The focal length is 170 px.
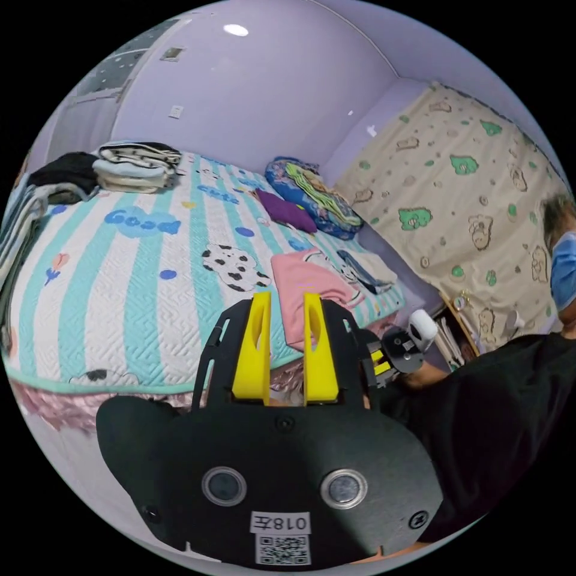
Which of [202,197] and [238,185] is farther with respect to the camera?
[238,185]

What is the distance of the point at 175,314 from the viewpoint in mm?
343

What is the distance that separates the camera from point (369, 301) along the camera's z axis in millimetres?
997

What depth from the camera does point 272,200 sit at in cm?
113.6

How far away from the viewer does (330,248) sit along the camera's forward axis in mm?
1294

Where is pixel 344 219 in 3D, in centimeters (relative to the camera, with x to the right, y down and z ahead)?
(53.2, -71.4, 151.1)

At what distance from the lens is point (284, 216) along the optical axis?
105.3 centimetres

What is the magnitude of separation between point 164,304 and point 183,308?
47 mm

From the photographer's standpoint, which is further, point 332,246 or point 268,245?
point 332,246

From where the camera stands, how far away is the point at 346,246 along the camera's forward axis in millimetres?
1577

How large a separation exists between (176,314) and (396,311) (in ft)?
4.92

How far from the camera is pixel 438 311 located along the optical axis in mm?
940

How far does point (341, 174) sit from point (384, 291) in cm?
160.5

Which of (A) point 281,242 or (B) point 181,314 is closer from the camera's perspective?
(B) point 181,314

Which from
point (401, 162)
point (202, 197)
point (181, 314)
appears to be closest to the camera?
point (181, 314)

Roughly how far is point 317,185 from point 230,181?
917mm

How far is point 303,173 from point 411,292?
1.73 meters

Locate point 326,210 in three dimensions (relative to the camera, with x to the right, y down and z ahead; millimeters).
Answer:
(310, -709, 1340)

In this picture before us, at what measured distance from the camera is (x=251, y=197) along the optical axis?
3.631ft

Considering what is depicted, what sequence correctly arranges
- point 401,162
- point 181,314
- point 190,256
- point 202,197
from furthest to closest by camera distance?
1. point 401,162
2. point 202,197
3. point 190,256
4. point 181,314

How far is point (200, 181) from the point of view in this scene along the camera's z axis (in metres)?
0.88

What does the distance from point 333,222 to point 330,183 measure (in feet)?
3.05

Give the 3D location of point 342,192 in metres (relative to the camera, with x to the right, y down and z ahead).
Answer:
(0.634, -1.211, 1.765)
